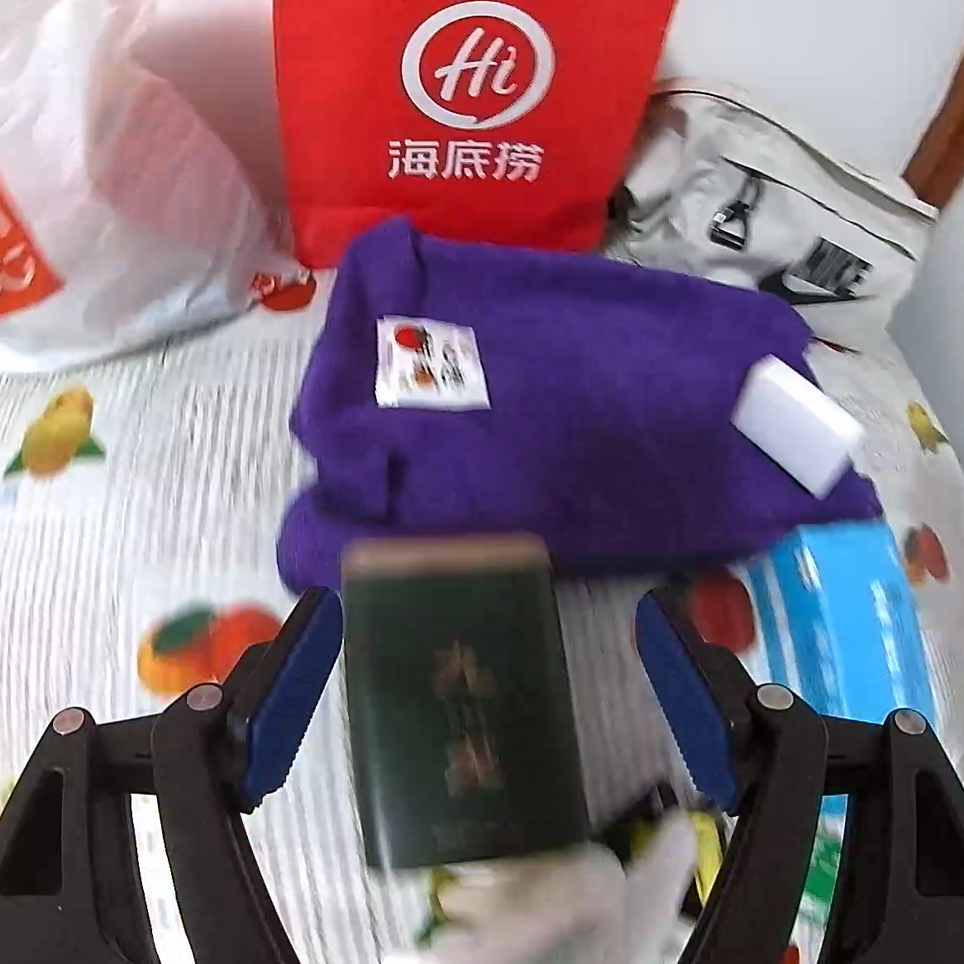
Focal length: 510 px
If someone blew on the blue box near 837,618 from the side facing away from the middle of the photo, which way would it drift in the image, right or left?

left

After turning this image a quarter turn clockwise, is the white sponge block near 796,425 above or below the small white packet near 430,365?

below

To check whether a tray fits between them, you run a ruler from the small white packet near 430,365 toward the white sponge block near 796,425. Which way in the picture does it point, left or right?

right

